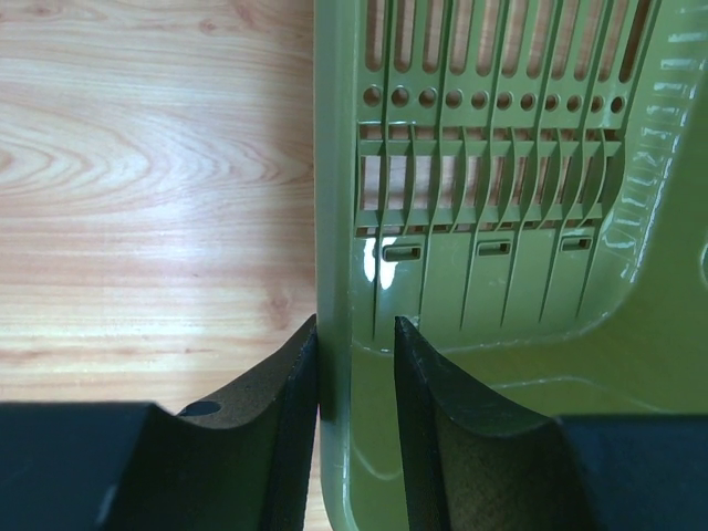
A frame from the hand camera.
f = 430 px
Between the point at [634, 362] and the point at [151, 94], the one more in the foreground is the point at [151, 94].
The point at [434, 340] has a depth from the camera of 30.4 centimetres.
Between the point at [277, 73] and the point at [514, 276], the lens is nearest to the point at [277, 73].
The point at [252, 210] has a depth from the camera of 26.5 centimetres.
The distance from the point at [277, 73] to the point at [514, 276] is 19.9 centimetres.
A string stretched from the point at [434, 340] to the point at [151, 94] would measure 23.0 centimetres.
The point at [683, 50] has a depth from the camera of 26.5 centimetres.
